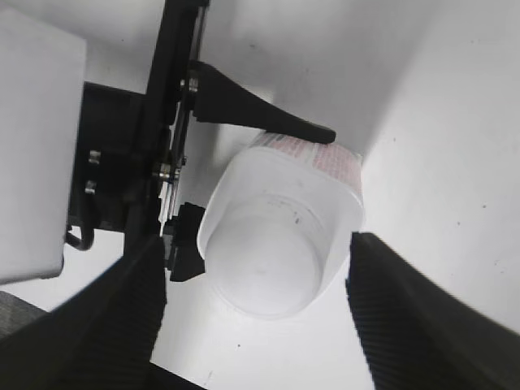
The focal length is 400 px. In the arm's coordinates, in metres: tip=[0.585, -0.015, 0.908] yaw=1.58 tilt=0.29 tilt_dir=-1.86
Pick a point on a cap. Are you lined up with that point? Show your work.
Cap: pixel (264, 264)
Spot straight below the gripper: (257, 263)
Gap right in the image: about 0.002 m
Gap up in the image: about 0.001 m
Image right, in the arm's axes = (cos(yaw), sin(yaw)) = (cos(1.58), sin(1.58)) = (-0.009, 1.000)
Image up, in the arm's axes = (-sin(yaw), cos(yaw)) = (-1.000, -0.009)
Move = gap right * image right + gap up * image up = 0.002 * (-0.009, 1.000) + 0.001 * (-1.000, -0.009) = (-0.001, 0.002) m
New position = tip + move = (0.585, -0.015) + (-0.001, 0.002) = (0.584, -0.013) m
Length of the move = sqrt((-0.001)^2 + 0.002^2) = 0.002 m
Lined up (within 0.02 m)? 0.002 < 0.02, so yes
